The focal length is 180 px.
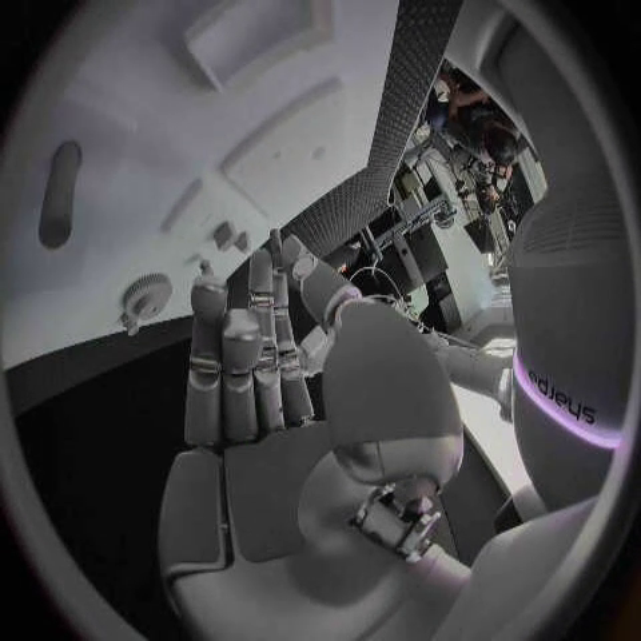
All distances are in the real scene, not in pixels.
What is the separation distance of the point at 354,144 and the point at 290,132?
0.344 ft

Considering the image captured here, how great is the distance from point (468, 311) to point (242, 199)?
12.962ft

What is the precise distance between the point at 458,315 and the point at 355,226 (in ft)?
11.403

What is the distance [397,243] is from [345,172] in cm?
104.9

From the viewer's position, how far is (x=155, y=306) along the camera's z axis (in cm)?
15.9

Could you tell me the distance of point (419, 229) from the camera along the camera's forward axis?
43.59 inches

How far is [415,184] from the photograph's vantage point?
1.081 m

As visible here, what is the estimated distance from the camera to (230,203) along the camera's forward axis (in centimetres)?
15.0

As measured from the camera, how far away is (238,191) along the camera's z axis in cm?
14.4

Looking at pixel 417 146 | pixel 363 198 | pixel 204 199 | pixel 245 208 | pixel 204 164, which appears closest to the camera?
pixel 204 164

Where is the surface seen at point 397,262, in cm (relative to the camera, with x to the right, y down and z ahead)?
(57.6, -32.6, 117.0)

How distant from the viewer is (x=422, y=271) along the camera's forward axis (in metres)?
1.116

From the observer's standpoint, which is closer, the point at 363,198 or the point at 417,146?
the point at 363,198

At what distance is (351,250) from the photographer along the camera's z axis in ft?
4.667

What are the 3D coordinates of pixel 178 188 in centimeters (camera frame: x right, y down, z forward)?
(-10.3, -7.8, 9.6)

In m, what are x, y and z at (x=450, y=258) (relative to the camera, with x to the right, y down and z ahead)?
(2.365, -0.864, 2.555)

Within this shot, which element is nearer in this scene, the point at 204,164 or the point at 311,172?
the point at 204,164

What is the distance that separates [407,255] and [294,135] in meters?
1.195

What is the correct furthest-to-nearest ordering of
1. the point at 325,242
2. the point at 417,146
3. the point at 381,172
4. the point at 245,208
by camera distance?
the point at 417,146 > the point at 325,242 > the point at 381,172 > the point at 245,208

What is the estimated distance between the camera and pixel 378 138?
0.622 ft

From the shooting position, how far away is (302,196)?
8.77 inches

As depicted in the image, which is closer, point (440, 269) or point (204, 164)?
point (204, 164)
